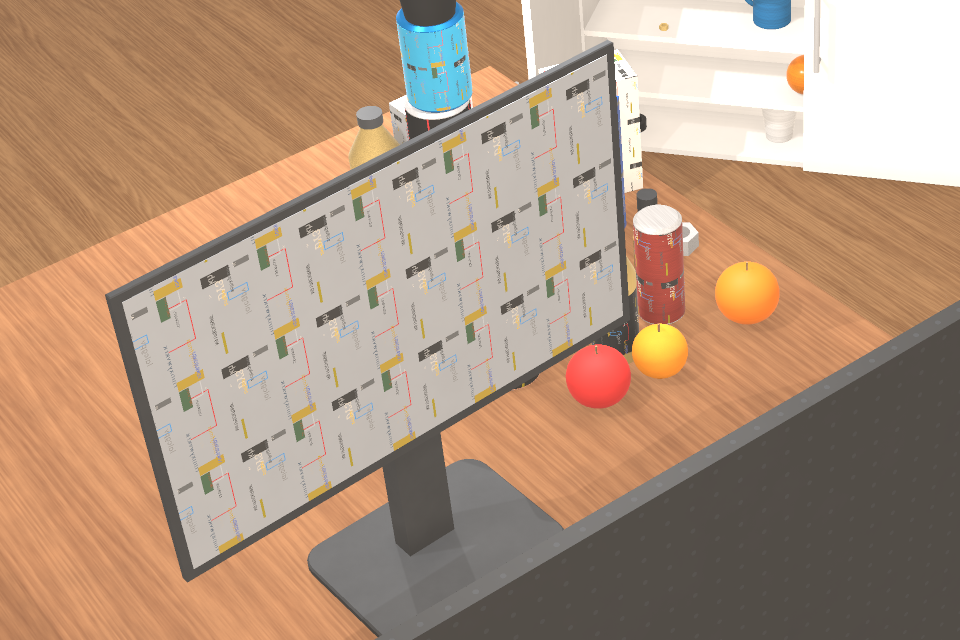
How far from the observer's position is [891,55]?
3.648 meters

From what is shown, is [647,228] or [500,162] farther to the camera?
[647,228]

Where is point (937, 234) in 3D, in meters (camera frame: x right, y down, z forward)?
(0.864, -0.162, 3.679)

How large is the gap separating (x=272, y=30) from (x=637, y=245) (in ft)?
8.354

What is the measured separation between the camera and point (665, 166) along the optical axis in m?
3.936

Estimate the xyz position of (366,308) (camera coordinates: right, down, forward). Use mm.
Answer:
(-99, -10, 1707)

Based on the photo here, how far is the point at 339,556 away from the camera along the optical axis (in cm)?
193.0

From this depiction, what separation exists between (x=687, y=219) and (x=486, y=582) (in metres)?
0.821

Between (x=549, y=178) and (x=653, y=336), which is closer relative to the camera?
(x=549, y=178)

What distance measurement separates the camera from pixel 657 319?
216.6 centimetres

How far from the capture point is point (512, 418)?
207.9 cm

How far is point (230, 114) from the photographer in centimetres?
424.3

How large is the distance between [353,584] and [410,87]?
0.576m

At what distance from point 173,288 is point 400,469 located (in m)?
0.377

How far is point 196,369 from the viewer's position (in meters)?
1.614

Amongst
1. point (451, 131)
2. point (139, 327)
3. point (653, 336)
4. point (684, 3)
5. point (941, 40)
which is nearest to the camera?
point (139, 327)

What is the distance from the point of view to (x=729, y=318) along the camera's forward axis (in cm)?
214.9
